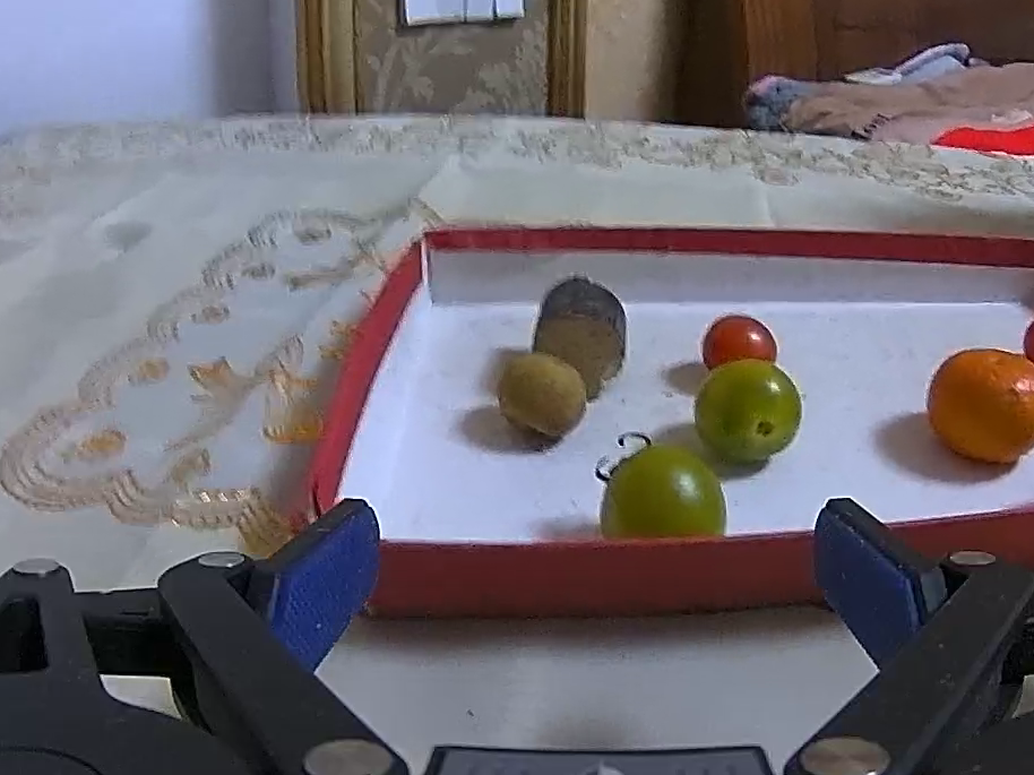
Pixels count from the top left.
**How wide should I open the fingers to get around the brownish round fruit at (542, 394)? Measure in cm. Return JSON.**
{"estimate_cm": 3}

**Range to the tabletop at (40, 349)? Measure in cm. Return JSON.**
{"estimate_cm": 32}

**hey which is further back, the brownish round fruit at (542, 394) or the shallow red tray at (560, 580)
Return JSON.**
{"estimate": "brownish round fruit"}

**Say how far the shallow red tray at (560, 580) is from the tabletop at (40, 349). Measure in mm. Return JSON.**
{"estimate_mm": 272}

